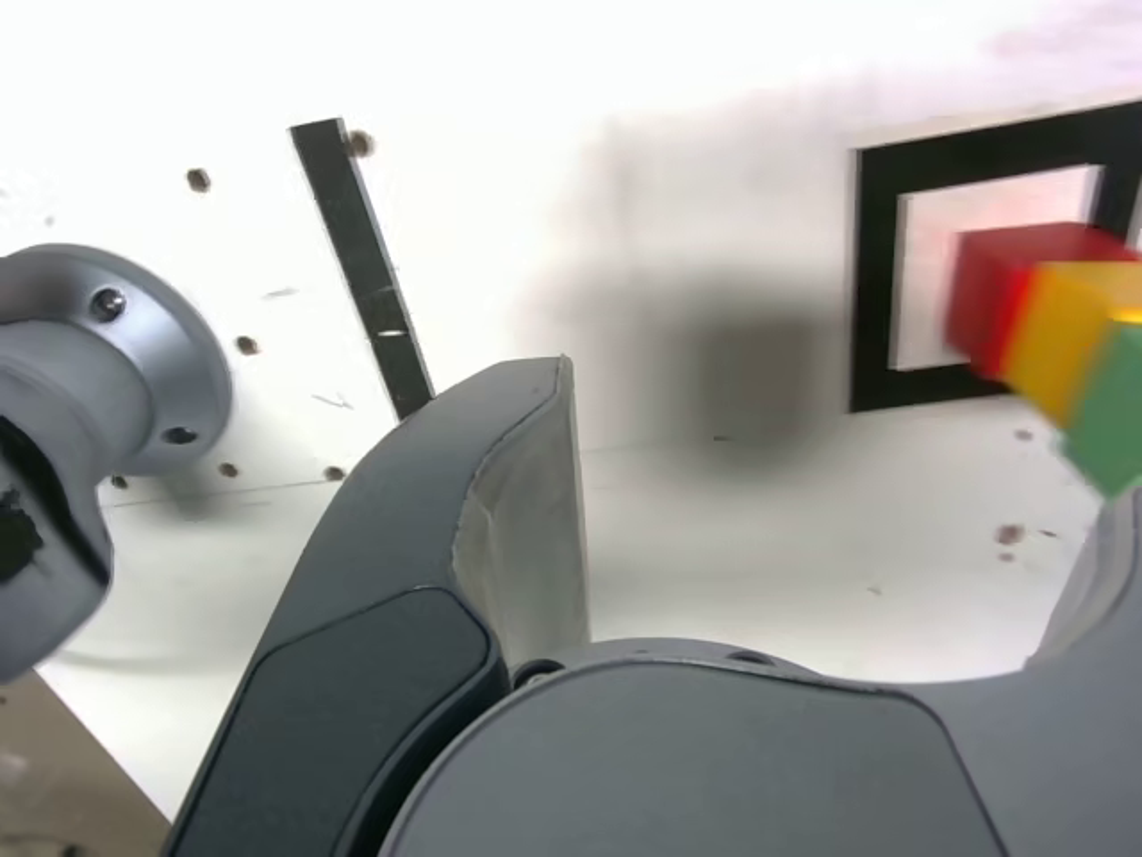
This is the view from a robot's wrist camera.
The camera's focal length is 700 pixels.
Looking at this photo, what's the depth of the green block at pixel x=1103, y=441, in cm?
About 19 cm.
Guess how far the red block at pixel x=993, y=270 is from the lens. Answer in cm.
About 23 cm.
